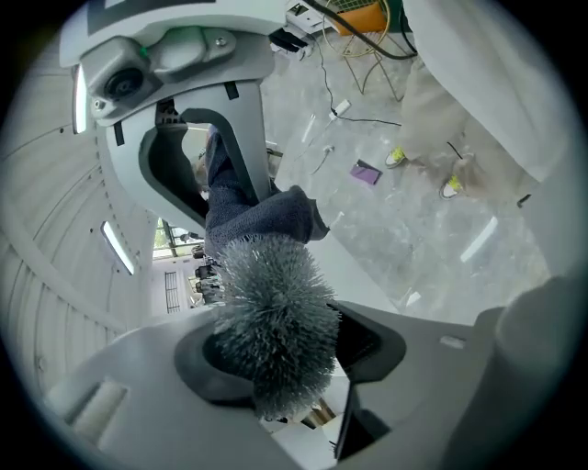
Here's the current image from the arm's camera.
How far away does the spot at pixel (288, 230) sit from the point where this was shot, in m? I'd say 0.083 metres.
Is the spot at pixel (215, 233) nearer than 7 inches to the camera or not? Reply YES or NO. YES.
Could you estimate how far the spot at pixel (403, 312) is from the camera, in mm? About 769 millimetres.
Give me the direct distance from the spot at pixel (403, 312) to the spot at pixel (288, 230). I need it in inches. I'd say 46.8 inches.
